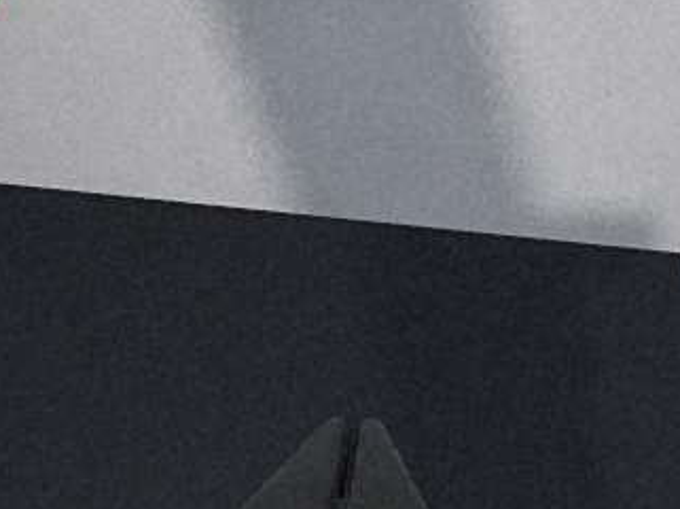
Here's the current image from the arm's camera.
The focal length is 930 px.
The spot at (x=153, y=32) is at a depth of 392 mm.
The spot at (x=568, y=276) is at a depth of 715 mm.
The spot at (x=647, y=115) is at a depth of 410 mm.
